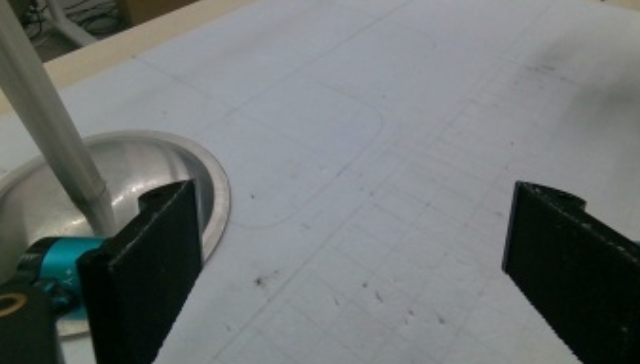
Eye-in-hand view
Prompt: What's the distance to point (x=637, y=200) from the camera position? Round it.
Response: 10in.

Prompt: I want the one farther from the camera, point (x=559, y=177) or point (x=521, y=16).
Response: Point (x=521, y=16) is the farther one.

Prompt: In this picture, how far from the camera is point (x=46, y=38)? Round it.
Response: The camera is 65in from point (x=46, y=38).

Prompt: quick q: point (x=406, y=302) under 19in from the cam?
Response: Yes

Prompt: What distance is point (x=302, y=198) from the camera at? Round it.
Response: Roughly 10in.

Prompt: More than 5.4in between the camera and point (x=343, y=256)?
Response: Yes

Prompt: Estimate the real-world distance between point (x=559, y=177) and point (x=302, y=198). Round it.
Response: That's roughly 6in.

